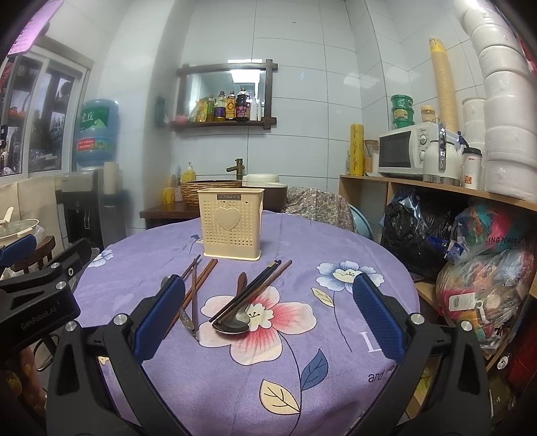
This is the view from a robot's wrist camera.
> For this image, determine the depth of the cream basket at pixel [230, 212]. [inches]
I'd estimate 17.0 in.
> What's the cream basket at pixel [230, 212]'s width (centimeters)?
13.3 cm or so.
